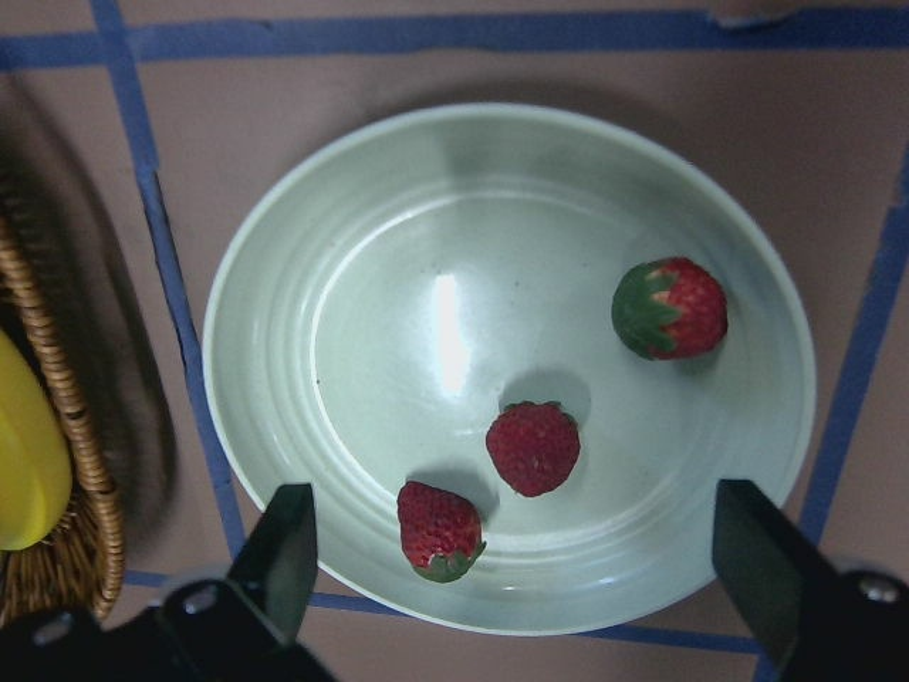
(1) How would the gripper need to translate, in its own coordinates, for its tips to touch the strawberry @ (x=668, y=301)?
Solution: 4.5 centimetres right; 4.2 centimetres up; 3.9 centimetres forward
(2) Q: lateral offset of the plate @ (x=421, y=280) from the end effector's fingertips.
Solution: 2.8 centimetres left
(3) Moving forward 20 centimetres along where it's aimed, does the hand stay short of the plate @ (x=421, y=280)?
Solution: No
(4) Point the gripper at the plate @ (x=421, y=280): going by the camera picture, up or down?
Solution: Up
